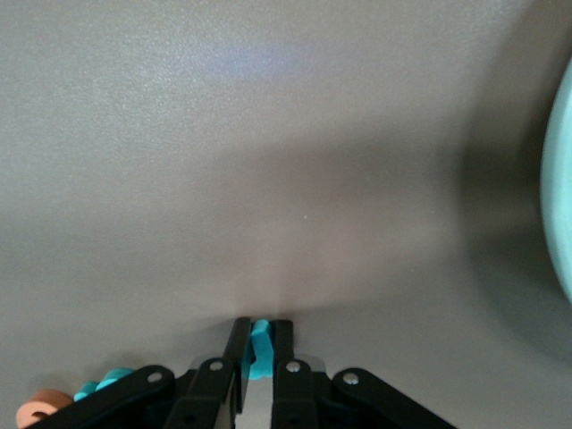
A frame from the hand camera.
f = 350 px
Compute the depth of the spot at 241,346 in camera coordinates.

approx. 134mm

In three-dimensional space, how far apart are the spot at 23,306 and the teal letter @ 259,350?

approx. 113mm

What is the depth value of the spot at 392,127?

approx. 131mm

